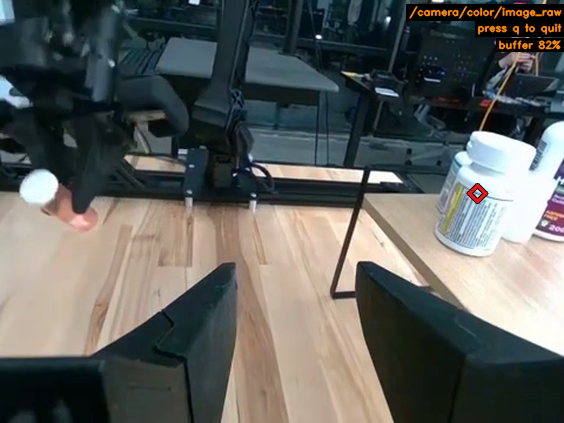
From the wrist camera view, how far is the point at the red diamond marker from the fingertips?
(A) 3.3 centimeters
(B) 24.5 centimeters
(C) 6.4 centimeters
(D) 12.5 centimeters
B
